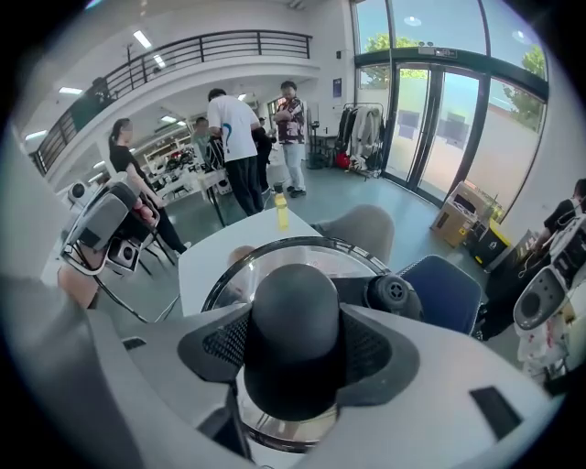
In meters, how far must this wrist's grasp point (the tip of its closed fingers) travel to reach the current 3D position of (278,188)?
0.503

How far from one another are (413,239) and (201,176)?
3.105 m

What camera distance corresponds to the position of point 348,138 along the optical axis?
116.15 inches

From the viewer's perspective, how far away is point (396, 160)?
2.589 meters

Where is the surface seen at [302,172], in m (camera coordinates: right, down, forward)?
(0.181, -1.744, 3.512)

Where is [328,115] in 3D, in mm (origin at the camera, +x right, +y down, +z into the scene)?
(965, -3631, 3289)

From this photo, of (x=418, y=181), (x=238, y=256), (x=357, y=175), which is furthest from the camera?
(x=357, y=175)

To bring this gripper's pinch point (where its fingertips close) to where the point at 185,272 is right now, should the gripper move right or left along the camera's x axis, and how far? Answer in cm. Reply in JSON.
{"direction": "left", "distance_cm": 48.9}

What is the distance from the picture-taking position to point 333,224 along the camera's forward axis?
0.882m

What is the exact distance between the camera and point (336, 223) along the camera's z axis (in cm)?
87.8

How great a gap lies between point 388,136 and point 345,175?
140.1 centimetres

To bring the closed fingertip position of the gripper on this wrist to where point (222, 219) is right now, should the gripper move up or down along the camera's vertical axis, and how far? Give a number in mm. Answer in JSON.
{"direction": "up", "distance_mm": 328}

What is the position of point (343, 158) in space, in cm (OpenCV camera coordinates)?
(133.5, -219.1, 344.2)

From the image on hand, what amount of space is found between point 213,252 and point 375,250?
2.691 ft

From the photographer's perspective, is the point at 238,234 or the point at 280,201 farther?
the point at 238,234

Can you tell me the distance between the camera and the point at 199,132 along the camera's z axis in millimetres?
2015

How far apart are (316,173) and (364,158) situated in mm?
1341

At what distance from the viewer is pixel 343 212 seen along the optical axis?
2.177 m

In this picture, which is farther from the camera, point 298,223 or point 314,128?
point 314,128

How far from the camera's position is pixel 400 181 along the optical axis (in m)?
2.701

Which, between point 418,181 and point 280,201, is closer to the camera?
point 280,201

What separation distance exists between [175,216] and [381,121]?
4.999 meters

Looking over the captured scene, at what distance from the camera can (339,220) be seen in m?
0.874

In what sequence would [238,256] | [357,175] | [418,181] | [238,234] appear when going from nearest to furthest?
[238,256] < [238,234] < [418,181] < [357,175]

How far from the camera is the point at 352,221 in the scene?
2.705 feet

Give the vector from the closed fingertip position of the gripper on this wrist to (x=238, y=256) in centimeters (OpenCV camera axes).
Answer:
(-21.0, 1.7, 39.3)

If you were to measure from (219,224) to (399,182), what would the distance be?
3969mm
